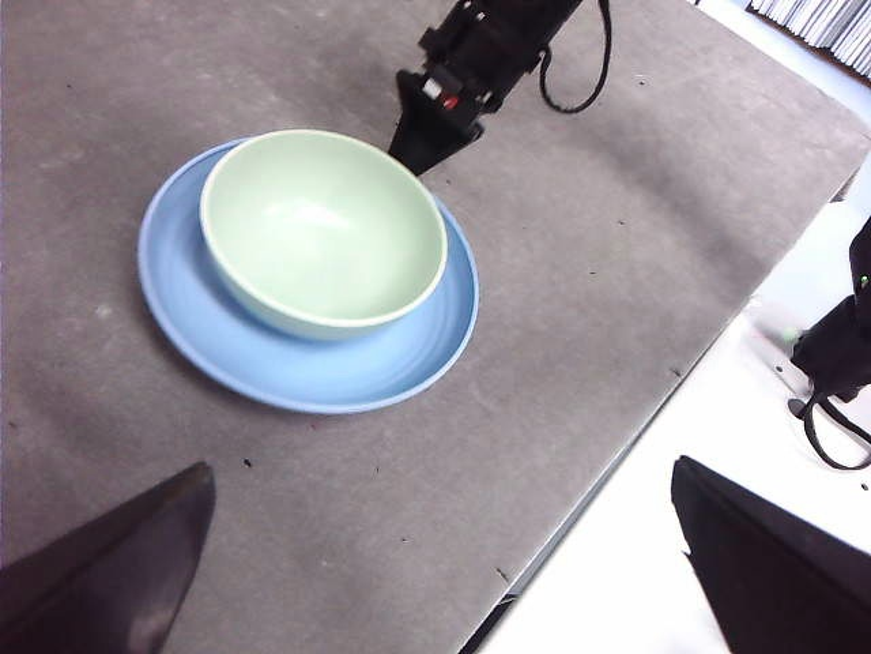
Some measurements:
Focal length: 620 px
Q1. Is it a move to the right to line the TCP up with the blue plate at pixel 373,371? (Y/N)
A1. N

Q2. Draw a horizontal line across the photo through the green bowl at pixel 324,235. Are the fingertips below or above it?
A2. Below

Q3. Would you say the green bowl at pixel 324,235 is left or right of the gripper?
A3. Left

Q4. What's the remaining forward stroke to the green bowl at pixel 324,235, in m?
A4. Roughly 0.317 metres

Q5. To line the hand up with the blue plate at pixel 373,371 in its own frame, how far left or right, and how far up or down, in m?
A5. Left by 0.047 metres / down by 0.093 metres

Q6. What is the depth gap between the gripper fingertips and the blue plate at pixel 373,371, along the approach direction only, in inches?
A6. Roughly 10.0 inches

